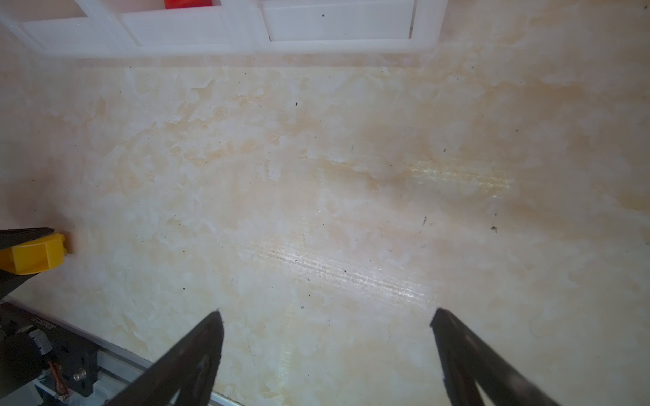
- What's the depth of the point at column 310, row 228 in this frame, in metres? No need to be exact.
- Maybe 0.20 metres.
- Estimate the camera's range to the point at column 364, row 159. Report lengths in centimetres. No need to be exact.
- It's about 18 centimetres away.
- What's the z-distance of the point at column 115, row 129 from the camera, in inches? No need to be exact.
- I'd estimate 10 inches.
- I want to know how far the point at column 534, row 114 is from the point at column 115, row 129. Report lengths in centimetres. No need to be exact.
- About 38 centimetres.
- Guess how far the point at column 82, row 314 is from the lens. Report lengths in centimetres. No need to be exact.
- About 30 centimetres.
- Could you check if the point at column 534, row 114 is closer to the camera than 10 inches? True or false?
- True
